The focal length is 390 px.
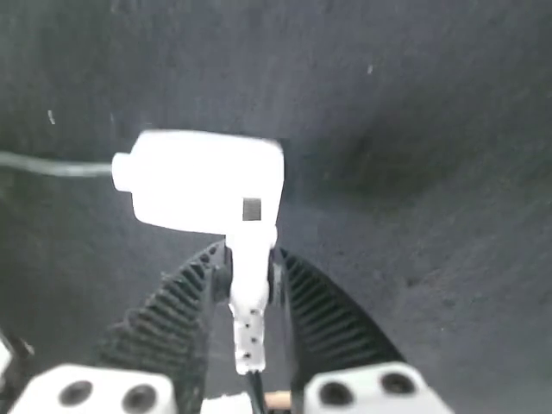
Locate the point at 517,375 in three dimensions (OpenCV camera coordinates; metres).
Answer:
(0.140, 0.099, 0.222)

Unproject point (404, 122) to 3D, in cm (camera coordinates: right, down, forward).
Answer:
(4.1, -2.5, 12.2)

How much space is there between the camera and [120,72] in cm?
11.7

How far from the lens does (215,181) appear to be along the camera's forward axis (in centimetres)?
12.5

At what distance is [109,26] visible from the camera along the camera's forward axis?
0.108 meters

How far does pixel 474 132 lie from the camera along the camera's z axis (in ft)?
0.403

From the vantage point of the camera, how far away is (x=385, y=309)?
0.187 metres

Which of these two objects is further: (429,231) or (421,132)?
(429,231)

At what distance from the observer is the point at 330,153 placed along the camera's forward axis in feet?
0.430

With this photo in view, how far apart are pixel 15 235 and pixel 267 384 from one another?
0.535 feet

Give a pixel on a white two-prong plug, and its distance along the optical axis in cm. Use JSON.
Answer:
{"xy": [203, 181], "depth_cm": 12.5}

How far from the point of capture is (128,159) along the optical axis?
12.6 centimetres

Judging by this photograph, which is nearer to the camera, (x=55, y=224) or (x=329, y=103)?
(x=329, y=103)

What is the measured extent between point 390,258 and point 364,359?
0.086 metres

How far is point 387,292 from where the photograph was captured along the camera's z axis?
0.586 ft

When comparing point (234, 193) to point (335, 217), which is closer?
point (234, 193)

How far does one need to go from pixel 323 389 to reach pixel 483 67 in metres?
0.095

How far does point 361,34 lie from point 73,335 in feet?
0.714
